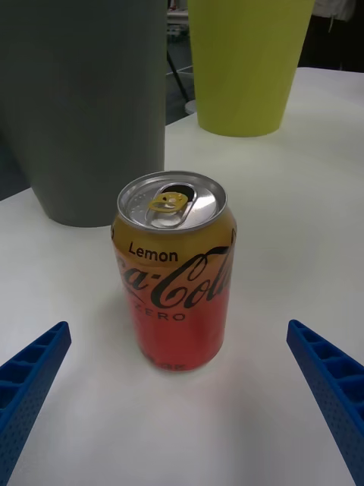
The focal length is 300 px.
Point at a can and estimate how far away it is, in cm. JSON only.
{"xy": [174, 248], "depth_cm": 13.5}
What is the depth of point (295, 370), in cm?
20.9
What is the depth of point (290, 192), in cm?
38.3
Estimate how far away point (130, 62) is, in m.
0.245
